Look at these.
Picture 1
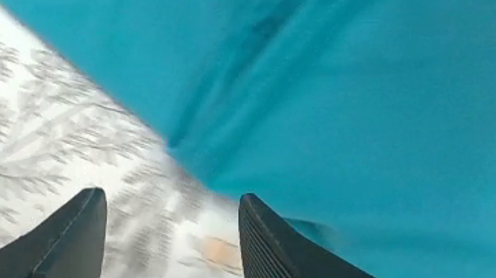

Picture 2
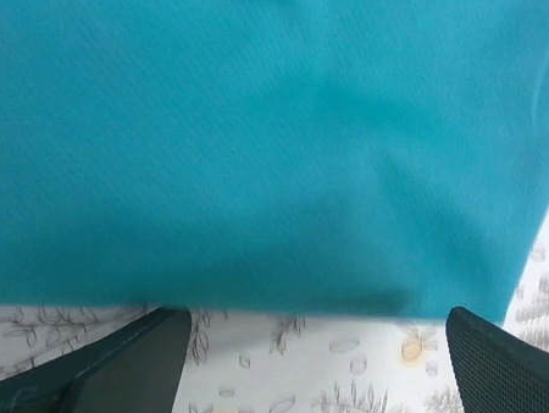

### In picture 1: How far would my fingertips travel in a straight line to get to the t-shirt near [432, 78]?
The fingertips are 13.1 cm from the t-shirt near [432, 78].

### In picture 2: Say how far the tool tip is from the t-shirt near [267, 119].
The t-shirt near [267, 119] is 6.2 cm away.

